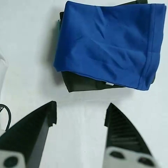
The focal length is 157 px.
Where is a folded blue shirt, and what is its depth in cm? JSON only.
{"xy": [107, 42], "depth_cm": 25.8}
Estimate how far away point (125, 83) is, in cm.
25.3
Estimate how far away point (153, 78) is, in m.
0.26
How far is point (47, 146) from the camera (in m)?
0.30
